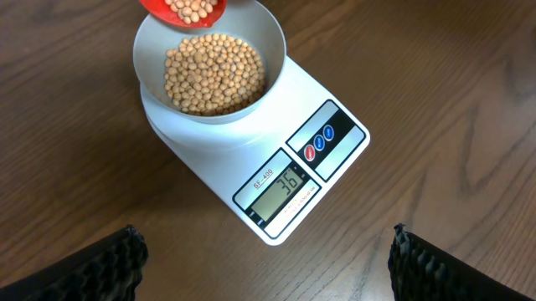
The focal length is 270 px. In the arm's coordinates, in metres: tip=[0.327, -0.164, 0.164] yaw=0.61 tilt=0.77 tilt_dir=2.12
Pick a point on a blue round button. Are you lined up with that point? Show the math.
Blue round button: pixel (328, 132)
Where the gripper would land if it went straight down: (258, 240)
Offset right in the picture ≈ 0.068 m
Offset up in the picture ≈ 0.104 m
Picture right, in the arm's axes = (cos(yaw), sin(yaw)) = (cos(0.61), sin(0.61)) = (0.820, 0.573)
Picture up, in the arm's axes = (-sin(yaw), cos(yaw)) = (-0.573, 0.820)
Move = offset right × picture right + offset up × picture up = 0.068 × (0.820, 0.573) + 0.104 × (-0.573, 0.820) = (-0.004, 0.124) m
Goal = tip + move = (0.327, -0.164) + (-0.004, 0.124) = (0.323, -0.040) m
Length of the move = √((-0.004)² + 0.124²) = 0.124 m
Lined up (within 0.02 m)? 0.124 ≥ 0.02, so no
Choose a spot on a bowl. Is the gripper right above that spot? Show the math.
Bowl: pixel (248, 22)
Where the gripper would land if it went straight down: (258, 240)
Offset right in the picture ≈ -0.015 m
Offset up in the picture ≈ 0.190 m
Picture right, in the arm's axes = (cos(yaw), sin(yaw)) = (cos(0.61), sin(0.61)) = (0.820, 0.573)
Picture up, in the arm's axes = (-sin(yaw), cos(yaw)) = (-0.573, 0.820)
Move = offset right × picture right + offset up × picture up = -0.015 × (0.820, 0.573) + 0.190 × (-0.573, 0.820) = (-0.121, 0.147) m
Goal = tip + move = (0.327, -0.164) + (-0.121, 0.147) = (0.206, -0.017) m
Length of the move = √((-0.121)² + 0.147²) = 0.190 m
Lined up (within 0.02 m)? 0.190 ≥ 0.02, so no
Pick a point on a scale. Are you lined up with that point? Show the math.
Scale: pixel (270, 159)
Where the gripper would land if it went straight down: (258, 240)
Offset right in the picture ≈ 0.010 m
Offset up in the picture ≈ 0.074 m
Picture right, in the arm's axes = (cos(yaw), sin(yaw)) = (cos(0.61), sin(0.61)) = (0.820, 0.573)
Picture up, in the arm's axes = (-sin(yaw), cos(yaw)) = (-0.573, 0.820)
Move = offset right × picture right + offset up × picture up = 0.010 × (0.820, 0.573) + 0.074 × (-0.573, 0.820) = (-0.034, 0.066) m
Goal = tip + move = (0.327, -0.164) + (-0.034, 0.066) = (0.293, -0.098) m
Length of the move = √((-0.034)² + 0.066²) = 0.074 m
Lined up (within 0.02 m)? 0.074 ≥ 0.02, so no
